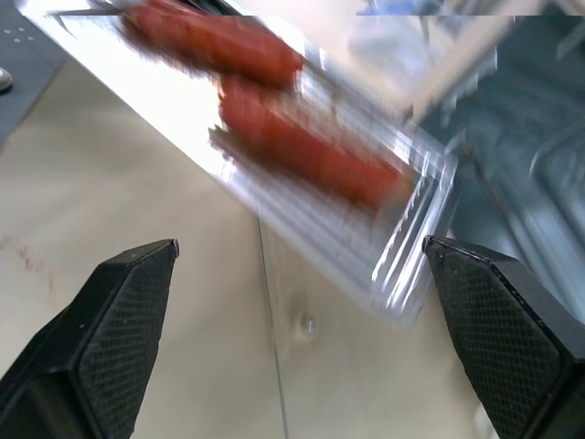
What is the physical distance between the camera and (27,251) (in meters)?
0.174

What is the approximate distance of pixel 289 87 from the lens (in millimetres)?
200

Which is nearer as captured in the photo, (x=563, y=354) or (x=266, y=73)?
(x=563, y=354)

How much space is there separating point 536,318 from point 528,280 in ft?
0.036

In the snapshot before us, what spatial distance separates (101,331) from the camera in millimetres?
61

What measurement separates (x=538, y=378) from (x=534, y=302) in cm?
1.2

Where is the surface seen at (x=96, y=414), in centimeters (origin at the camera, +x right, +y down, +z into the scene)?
(-3.2, 3.2, 5.9)

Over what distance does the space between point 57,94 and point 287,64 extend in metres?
0.132

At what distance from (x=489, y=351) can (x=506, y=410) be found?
10mm

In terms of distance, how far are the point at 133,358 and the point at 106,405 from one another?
0.011m

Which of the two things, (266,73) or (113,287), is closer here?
(113,287)

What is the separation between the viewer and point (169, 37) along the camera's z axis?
181 mm

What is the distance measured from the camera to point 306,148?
0.173 meters

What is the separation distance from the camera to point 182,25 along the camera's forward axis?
17.8 cm

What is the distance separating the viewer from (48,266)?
174 mm

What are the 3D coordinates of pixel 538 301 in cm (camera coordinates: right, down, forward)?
(4.5, 1.5, 6.3)

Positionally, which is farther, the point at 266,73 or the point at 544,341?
the point at 266,73

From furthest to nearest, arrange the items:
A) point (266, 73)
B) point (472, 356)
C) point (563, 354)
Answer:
point (266, 73)
point (472, 356)
point (563, 354)

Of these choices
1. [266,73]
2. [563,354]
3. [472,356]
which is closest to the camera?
[563,354]

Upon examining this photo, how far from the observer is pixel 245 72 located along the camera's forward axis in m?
0.213

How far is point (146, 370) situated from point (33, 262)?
0.432ft

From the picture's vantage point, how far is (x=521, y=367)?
0.063m

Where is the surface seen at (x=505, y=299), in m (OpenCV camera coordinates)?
(0.041, 0.015, 0.066)
